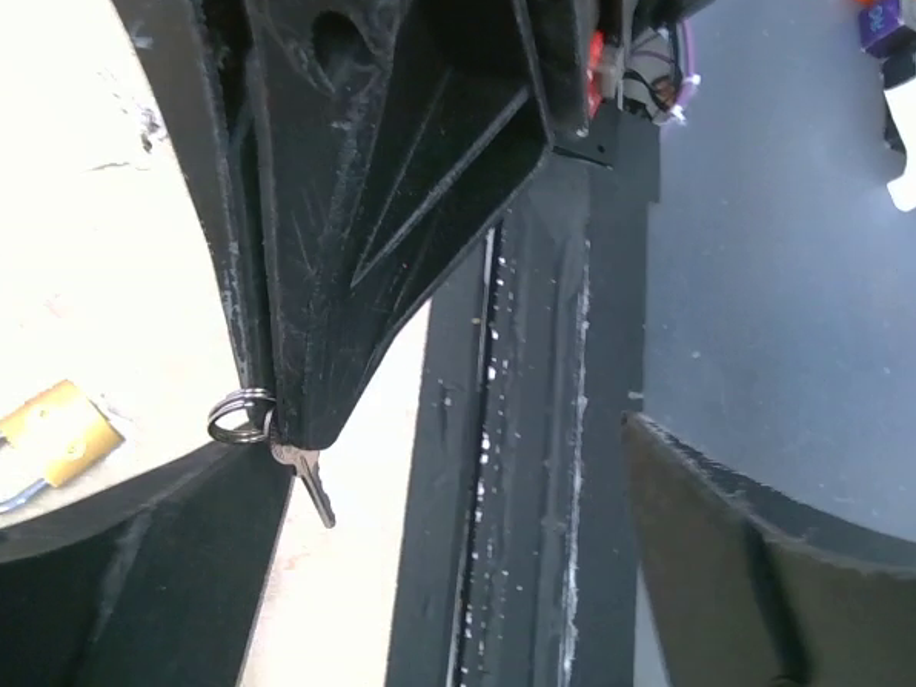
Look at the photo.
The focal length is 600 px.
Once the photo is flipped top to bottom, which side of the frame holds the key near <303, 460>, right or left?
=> Left
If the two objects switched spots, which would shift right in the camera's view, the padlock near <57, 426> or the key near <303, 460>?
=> The padlock
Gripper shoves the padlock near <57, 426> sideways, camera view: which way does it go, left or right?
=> Left
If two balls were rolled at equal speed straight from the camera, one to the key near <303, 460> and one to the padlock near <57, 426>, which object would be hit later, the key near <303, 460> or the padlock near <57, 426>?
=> The padlock
